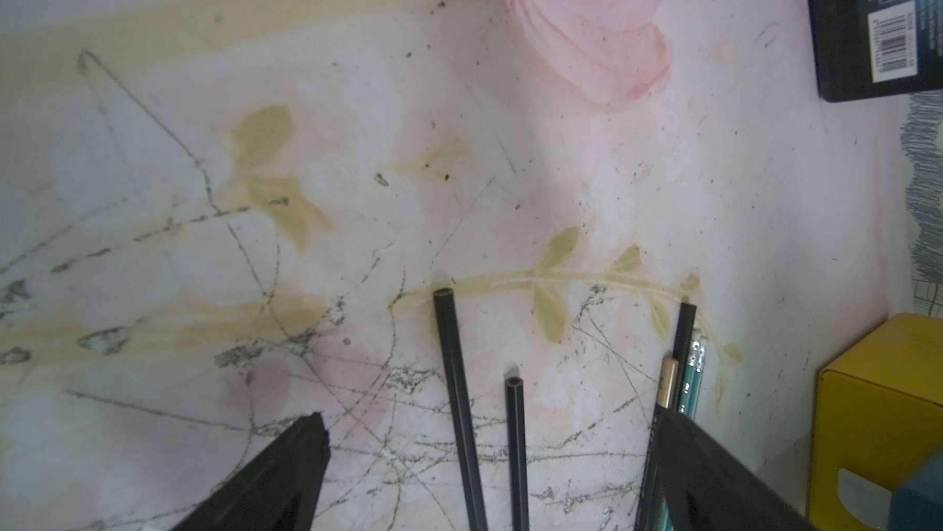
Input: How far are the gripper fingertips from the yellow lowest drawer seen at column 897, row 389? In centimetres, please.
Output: 35.7 cm
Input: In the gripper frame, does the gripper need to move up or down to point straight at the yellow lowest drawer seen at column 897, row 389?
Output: down
